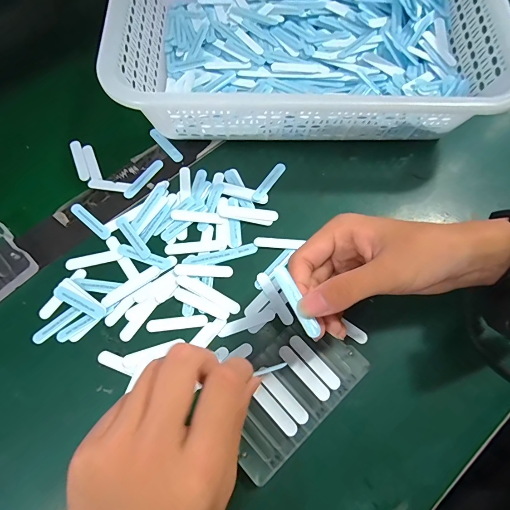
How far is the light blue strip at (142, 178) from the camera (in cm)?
33.6
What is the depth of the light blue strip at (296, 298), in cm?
22.4
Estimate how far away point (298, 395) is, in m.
0.262
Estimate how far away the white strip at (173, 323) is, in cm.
28.8
